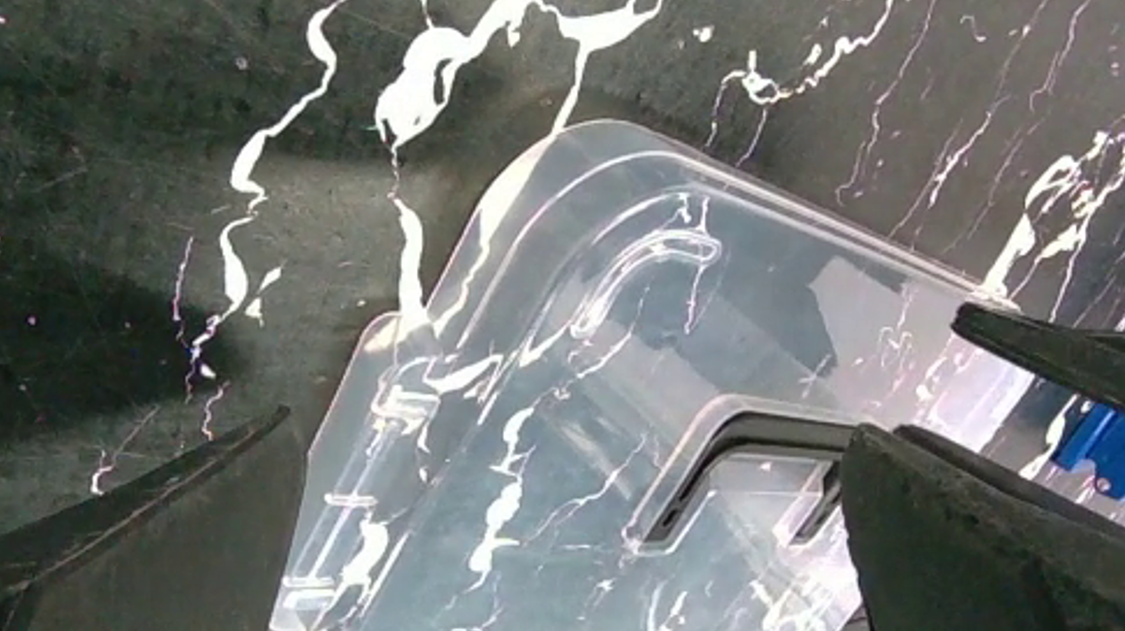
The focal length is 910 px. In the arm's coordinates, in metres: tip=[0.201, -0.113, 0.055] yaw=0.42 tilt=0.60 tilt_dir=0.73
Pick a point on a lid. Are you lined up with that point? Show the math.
Lid: at (488, 606)
Going straight down, the gripper lands at: (455, 304)
Offset right in the picture ≈ 0.000 m
Offset up in the picture ≈ -0.102 m
Picture right, in the arm's axes = (cos(yaw), sin(yaw)) = (cos(0.42), sin(0.42)) = (0.913, 0.408)
Picture up, in the arm's axes = (-sin(yaw), cos(yaw)) = (-0.408, 0.913)
Move = offset right * picture right + offset up * picture up = 0.000 * (0.913, 0.408) + (-0.102) * (-0.408, 0.913) = (0.042, -0.093) m
Goal = tip + move = (0.201, -0.113) + (0.042, -0.093) = (0.243, -0.206) m
Length of the move = sqrt(0.042^2 + (-0.093)^2) = 0.102 m
Lined up (within 0.02 m)? 0.102 >= 0.02, so no
